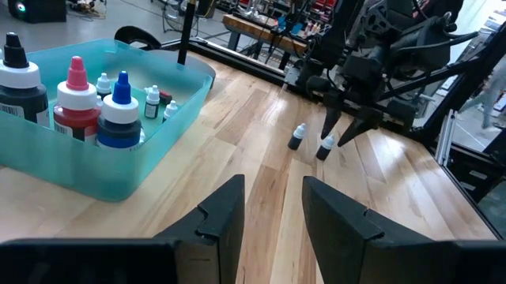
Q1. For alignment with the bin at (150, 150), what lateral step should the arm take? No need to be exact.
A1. Left by 12 centimeters

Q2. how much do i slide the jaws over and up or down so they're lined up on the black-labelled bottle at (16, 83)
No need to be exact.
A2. Left by 22 centimeters and up by 3 centimeters

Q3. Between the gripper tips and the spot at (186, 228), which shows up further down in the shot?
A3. The spot at (186, 228)

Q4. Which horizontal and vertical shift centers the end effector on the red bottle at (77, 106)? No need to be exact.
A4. Left by 16 centimeters and up by 1 centimeter

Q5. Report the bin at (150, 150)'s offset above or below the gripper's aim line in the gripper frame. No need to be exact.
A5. Down by 4 centimeters

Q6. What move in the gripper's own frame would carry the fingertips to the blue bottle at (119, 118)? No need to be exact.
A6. Left by 12 centimeters, up by 0 centimeters and forward by 11 centimeters

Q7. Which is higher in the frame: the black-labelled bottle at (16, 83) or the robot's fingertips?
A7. The black-labelled bottle at (16, 83)

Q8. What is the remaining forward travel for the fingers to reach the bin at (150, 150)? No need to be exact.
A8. About 15 centimeters

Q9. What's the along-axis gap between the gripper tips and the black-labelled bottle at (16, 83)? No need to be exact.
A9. About 13 centimeters

